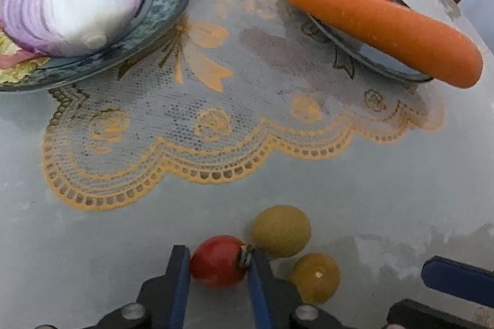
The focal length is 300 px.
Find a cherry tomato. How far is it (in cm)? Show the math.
Location: (215, 267)
Edges: (214, 236), (219, 287)
Apparent size = √((219 − 214)² + (287 − 236)²) = 51 px
Real size ≈ 2.1 cm
Depth = focal length × real size ÷ apparent size = 300 × 2.1 ÷ 51 = 12.4 cm
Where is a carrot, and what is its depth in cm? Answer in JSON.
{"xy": [420, 41], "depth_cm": 14.7}
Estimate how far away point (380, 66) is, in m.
0.179
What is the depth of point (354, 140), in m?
0.169
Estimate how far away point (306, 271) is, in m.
0.120
